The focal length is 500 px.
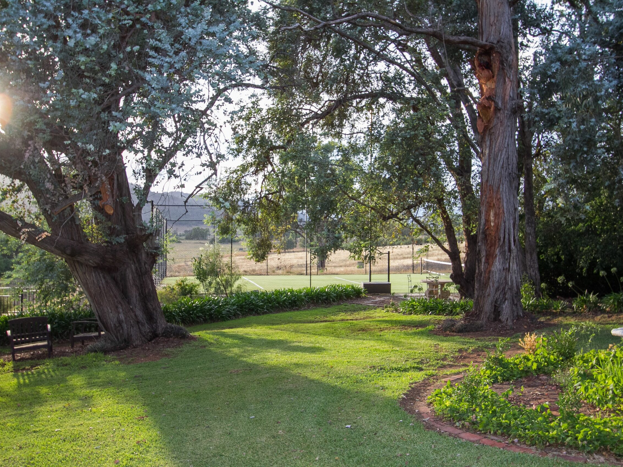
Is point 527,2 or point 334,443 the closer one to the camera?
point 334,443

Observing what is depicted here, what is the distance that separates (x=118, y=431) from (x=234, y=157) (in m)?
8.18

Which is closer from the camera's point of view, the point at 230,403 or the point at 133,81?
the point at 230,403

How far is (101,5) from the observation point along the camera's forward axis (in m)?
7.36

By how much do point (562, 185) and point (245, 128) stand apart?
7445 mm

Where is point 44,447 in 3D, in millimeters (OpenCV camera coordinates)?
(-2477, 1991, 4567)

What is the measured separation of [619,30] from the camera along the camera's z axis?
31.6ft

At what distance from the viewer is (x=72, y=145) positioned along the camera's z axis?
7.70 metres

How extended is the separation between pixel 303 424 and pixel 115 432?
1.87 m

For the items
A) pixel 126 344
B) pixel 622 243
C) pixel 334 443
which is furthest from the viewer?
pixel 622 243

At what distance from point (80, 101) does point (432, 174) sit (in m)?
7.57

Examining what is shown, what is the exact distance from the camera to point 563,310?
12593 mm

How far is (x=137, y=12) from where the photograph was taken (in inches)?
312

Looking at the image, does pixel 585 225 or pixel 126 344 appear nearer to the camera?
pixel 126 344

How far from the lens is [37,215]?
9.57 meters

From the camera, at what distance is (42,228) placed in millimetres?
9342

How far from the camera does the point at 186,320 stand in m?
14.0

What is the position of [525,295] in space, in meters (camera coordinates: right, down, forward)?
(5.62, 1.64, 13.30)

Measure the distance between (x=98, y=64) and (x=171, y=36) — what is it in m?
1.20

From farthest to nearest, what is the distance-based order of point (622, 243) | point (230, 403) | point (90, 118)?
point (622, 243)
point (90, 118)
point (230, 403)

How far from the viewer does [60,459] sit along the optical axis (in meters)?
4.30

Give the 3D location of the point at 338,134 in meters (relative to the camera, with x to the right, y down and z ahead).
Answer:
(0.77, -2.83, 14.27)

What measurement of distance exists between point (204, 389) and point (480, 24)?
9.50 m
